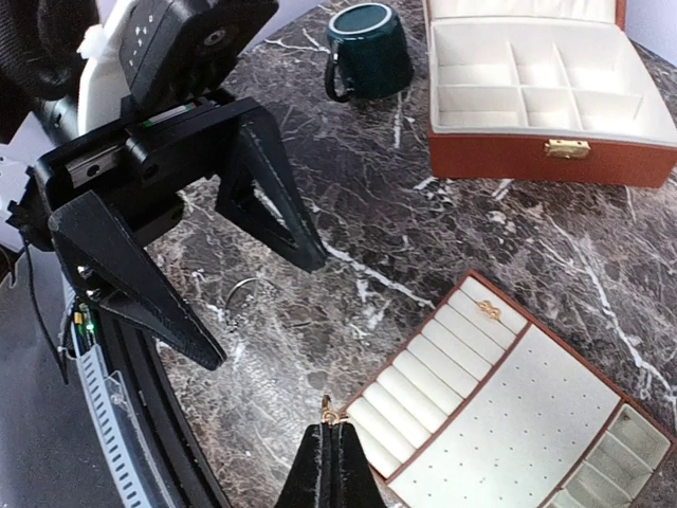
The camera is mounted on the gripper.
Distance of the green cup @ column 365, row 48 from the lens? Tell me briefly.

Roughly 32.8 centimetres.

From the camera, how far is the tray @ column 518, row 423? Tell me briefly.

It's 19.6 centimetres away.

The open box @ column 529, row 159 — depth? Tell me briefly.

Looks like 26.3 centimetres.

The table @ column 349, row 169: more than 20 centimetres from the lens or not? Reply YES or NO.

YES

Can you tell how far the spot at pixel column 363, row 143 is from the camera? Tell me briefly.

Depth: 36.3 centimetres.

how far is the table @ column 349, row 169 from the tray @ column 518, row 423 in real life
Tell me briefly.

Close to 27.0 centimetres.

